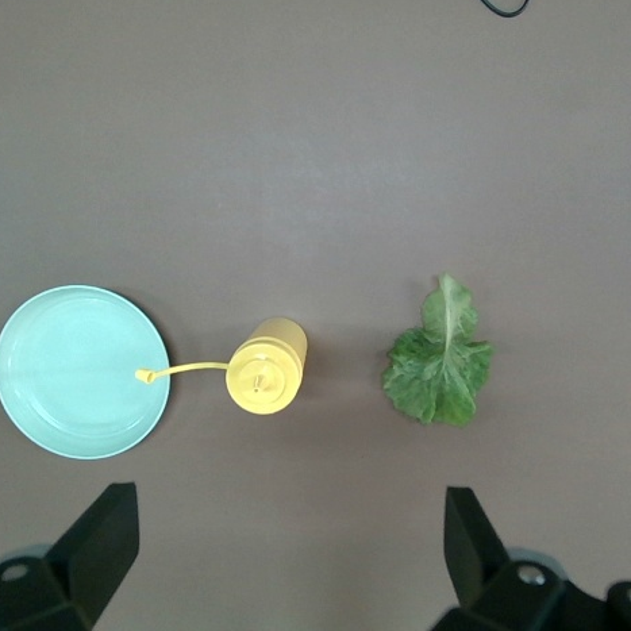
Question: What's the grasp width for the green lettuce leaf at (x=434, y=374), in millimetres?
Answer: about 105 millimetres

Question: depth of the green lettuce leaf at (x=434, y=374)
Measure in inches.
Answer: about 23.2 inches

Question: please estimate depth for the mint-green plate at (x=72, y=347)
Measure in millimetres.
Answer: about 595 millimetres

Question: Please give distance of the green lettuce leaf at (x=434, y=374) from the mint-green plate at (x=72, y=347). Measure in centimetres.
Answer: about 41.3 centimetres

